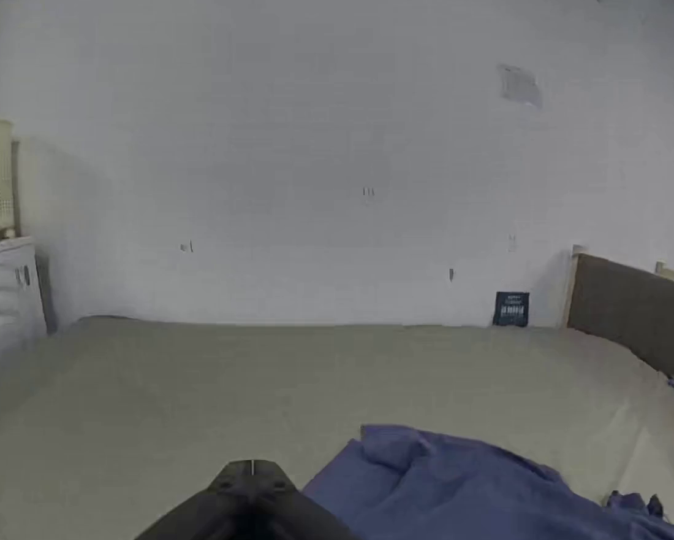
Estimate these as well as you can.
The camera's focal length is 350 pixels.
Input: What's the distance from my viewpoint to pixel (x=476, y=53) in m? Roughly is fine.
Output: 1.18
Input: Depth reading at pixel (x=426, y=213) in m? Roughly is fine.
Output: 1.25
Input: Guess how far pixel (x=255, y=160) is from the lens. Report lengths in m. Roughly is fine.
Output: 1.14
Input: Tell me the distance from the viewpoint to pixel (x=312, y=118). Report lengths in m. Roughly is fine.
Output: 1.14
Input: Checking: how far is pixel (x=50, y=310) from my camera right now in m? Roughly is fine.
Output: 1.10
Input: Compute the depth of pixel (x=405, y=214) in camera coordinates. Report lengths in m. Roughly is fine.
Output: 1.24
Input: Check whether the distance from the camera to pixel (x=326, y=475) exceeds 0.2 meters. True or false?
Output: True.
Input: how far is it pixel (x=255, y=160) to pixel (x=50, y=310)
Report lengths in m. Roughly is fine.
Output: 1.05
